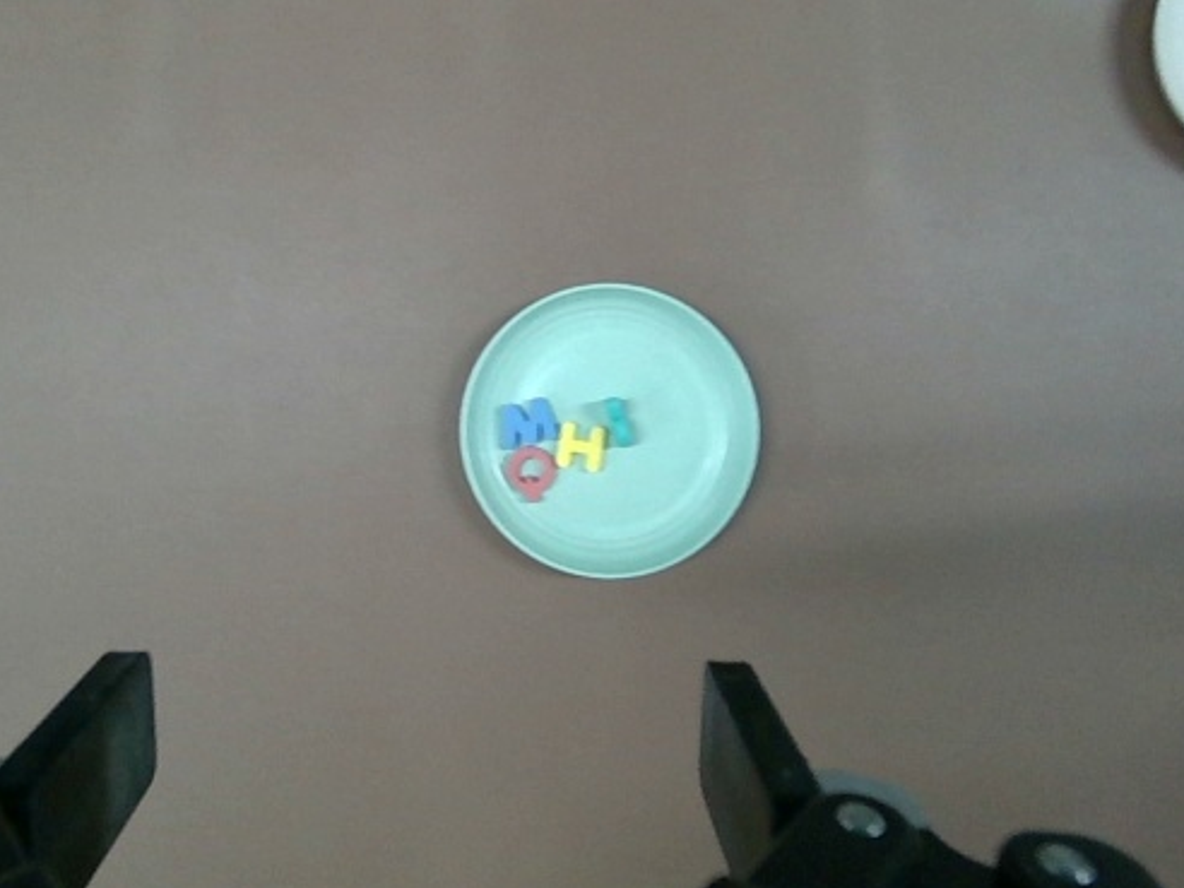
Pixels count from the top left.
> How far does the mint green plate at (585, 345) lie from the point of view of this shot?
65.5 centimetres.
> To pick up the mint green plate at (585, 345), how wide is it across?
20.2 centimetres.
